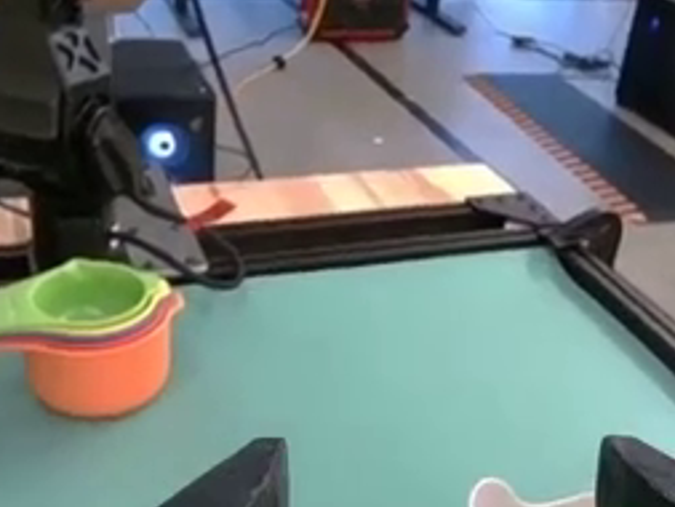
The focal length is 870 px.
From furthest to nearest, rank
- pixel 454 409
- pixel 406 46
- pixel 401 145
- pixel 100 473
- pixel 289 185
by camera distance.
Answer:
pixel 406 46
pixel 401 145
pixel 289 185
pixel 454 409
pixel 100 473

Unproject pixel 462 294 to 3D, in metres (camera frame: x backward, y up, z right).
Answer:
(-0.640, -0.031, 0.093)

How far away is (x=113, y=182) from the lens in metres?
0.563

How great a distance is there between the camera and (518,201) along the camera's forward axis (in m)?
0.761

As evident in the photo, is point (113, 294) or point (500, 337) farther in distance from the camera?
point (500, 337)

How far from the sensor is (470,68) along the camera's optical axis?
388.3 centimetres

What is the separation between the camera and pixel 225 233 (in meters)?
0.669

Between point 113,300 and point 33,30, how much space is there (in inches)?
6.15

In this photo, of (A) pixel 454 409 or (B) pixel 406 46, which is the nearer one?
(A) pixel 454 409

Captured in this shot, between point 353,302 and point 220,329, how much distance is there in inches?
3.90

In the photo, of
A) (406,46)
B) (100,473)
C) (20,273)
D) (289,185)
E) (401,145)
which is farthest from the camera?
(406,46)

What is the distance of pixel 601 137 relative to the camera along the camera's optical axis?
327.2cm

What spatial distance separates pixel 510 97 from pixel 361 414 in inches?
126.84

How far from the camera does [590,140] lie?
3239 mm

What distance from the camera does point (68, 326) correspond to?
468mm

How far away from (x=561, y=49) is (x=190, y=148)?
2546mm

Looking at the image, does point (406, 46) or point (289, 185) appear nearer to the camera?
point (289, 185)

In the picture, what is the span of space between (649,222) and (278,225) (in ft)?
7.380

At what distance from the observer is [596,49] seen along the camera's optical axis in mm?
4146

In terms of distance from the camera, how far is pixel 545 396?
0.546m

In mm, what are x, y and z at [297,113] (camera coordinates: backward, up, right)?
(-3252, 502, -140)

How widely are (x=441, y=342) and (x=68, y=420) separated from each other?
244mm

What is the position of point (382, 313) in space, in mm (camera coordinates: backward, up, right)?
(-614, -43, 33)
